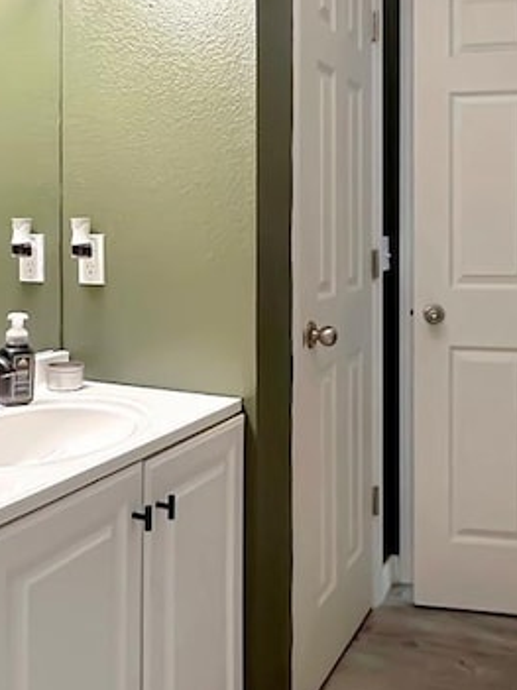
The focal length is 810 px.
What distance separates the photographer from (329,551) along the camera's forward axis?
2.21 meters

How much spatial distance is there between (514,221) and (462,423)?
0.66 meters

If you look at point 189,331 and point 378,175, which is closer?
point 189,331

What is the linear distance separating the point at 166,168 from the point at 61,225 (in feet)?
1.01

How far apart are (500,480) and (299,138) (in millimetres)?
1357

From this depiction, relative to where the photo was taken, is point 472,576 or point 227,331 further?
point 472,576

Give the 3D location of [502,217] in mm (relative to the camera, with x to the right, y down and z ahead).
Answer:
(762, -407, 2538)

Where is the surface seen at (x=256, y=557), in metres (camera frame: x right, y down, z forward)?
(-0.01, 0.44, 1.73)

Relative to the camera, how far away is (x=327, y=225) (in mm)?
2098

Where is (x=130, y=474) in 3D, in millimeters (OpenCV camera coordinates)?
(-206, 204, 1310)

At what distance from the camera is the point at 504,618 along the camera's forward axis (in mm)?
2630

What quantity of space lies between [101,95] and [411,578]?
1831 millimetres

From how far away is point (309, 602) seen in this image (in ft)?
6.74

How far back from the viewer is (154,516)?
1377mm

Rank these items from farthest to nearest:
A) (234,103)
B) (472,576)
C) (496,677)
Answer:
1. (472,576)
2. (496,677)
3. (234,103)

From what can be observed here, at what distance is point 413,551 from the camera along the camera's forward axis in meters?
2.71

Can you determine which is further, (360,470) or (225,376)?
(360,470)

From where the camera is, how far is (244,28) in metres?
1.61

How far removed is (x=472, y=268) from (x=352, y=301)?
0.48 meters

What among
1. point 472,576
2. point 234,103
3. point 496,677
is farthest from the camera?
point 472,576

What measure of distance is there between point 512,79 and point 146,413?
165 centimetres

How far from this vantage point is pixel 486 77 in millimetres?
2501

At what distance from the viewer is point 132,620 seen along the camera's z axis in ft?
4.39
